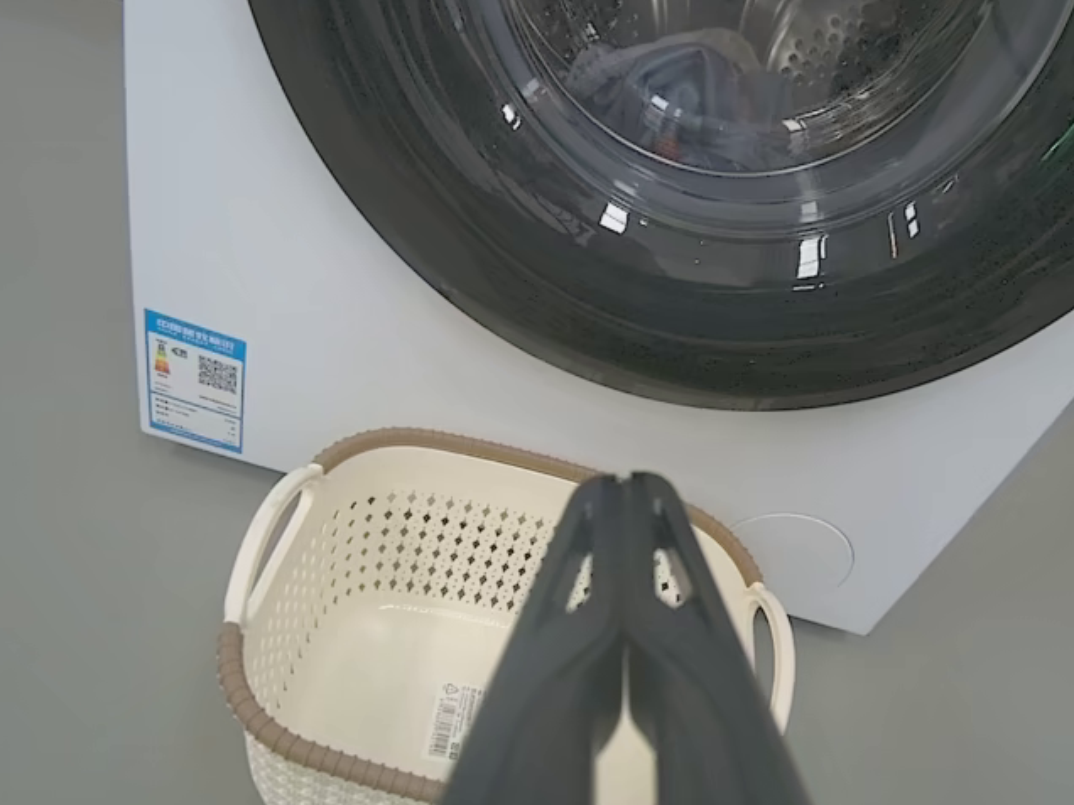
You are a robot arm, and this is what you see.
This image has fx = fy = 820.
1. Which vertical rule-of-thirds line is the handle farther from: left or right?
right
2. Gust hitting the handle on its centre-facing side: would it move right or left in the photo?
left
